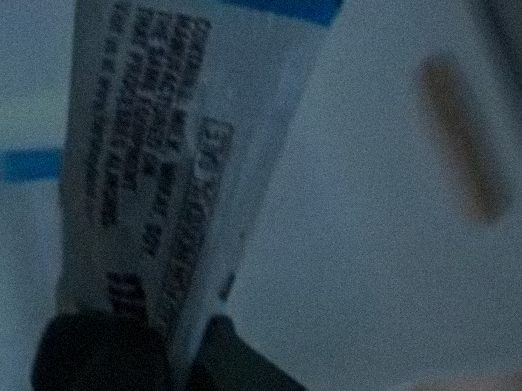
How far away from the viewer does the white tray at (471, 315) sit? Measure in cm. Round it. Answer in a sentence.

The scene depth at the white tray at (471, 315) is 26 cm.

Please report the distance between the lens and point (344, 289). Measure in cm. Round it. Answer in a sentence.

The estimated depth of point (344, 289) from the camera is 29 cm.

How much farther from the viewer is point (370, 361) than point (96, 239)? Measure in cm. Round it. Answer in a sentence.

How much farther point (370, 361) is than point (96, 239) from the camera: 18 cm.

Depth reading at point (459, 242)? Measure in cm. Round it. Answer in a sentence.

Relative to the camera, point (459, 242) sits at a depth of 27 cm.

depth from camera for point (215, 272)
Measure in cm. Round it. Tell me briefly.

Point (215, 272) sits 10 cm from the camera.

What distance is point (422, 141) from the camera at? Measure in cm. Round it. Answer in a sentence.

Seen from the camera, point (422, 141) lies at a depth of 28 cm.

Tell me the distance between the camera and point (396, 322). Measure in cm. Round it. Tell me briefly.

Point (396, 322) is at a depth of 28 cm.

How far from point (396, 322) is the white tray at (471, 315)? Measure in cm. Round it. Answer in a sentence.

The estimated distance from point (396, 322) to the white tray at (471, 315) is 3 cm.

